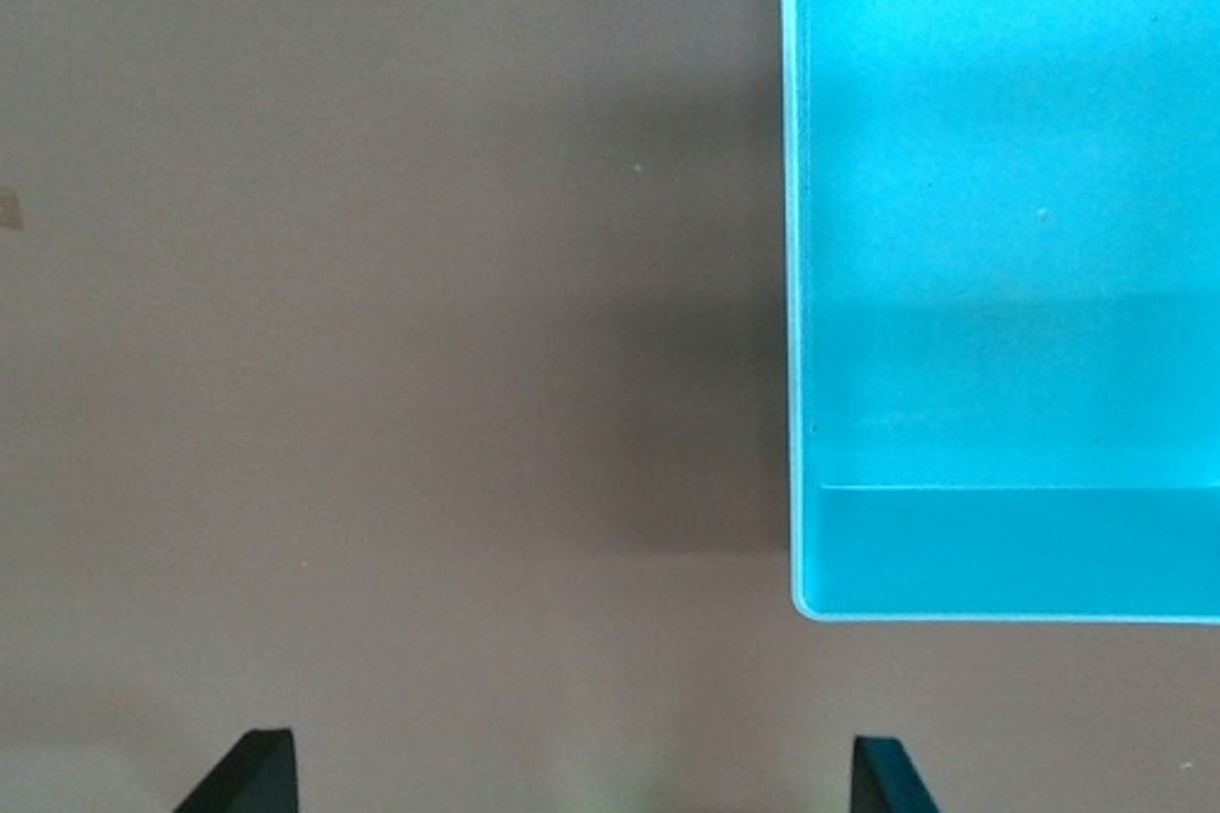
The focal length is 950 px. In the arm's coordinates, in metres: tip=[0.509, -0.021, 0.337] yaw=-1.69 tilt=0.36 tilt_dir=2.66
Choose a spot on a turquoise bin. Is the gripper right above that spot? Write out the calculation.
Turquoise bin: pixel (1104, 69)
Going straight down, the gripper lands at: (704, 239)
Gap right in the picture ≈ 0.174 m
Gap up in the picture ≈ 0.081 m
Picture right, in the arm's axes = (cos(yaw), sin(yaw)) = (cos(-1.69), sin(-1.69)) = (-0.119, -0.993)
Picture up, in the arm's axes = (-sin(yaw), cos(yaw)) = (0.993, -0.119)
Move = gap right × picture right + gap up × picture up = 0.174 × (-0.119, -0.993) + 0.081 × (0.993, -0.119) = (0.060, -0.182) m
Target = tip + move = (0.509, -0.021) + (0.060, -0.182) = (0.569, -0.203) m
Length of the move = √(0.060² + (-0.182)²) = 0.192 m
Lined up (within 0.02 m)? 0.192 ≥ 0.02, so no
